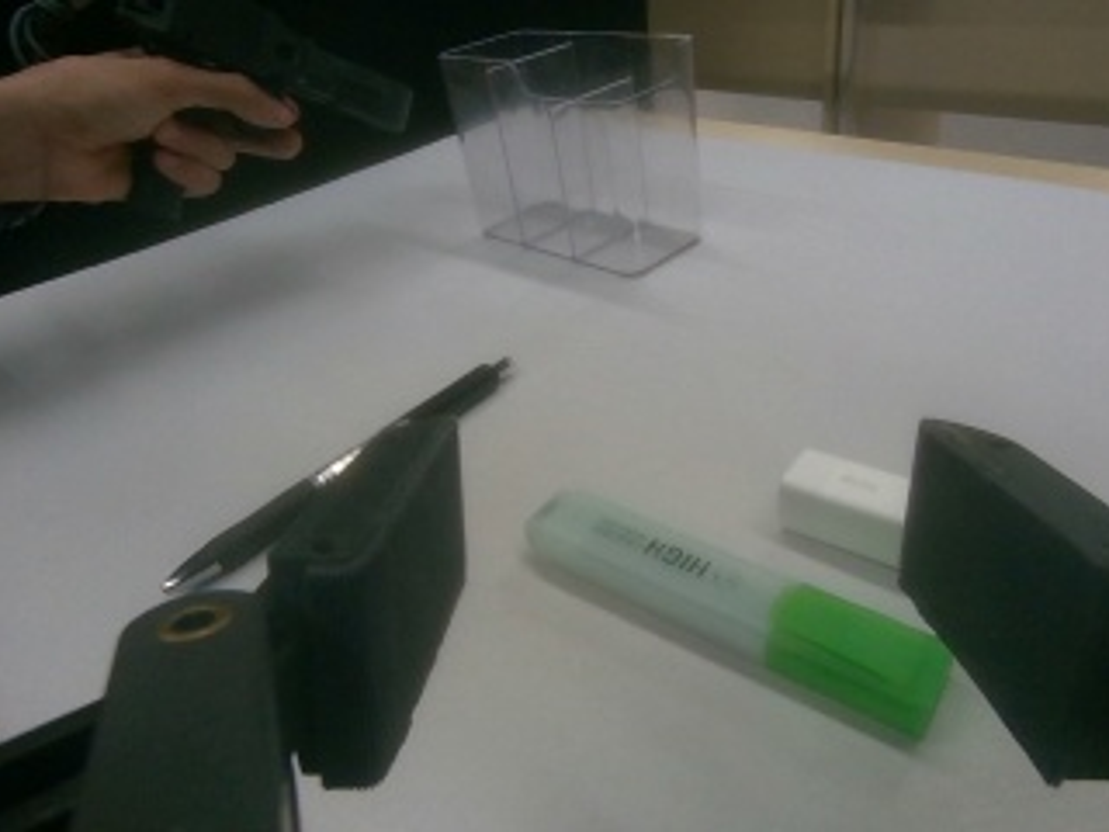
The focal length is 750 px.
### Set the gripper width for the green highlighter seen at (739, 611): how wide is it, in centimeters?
~2.2 centimetres

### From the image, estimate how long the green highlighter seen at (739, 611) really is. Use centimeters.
~11.8 centimetres

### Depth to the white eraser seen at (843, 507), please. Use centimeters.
~20.9 centimetres

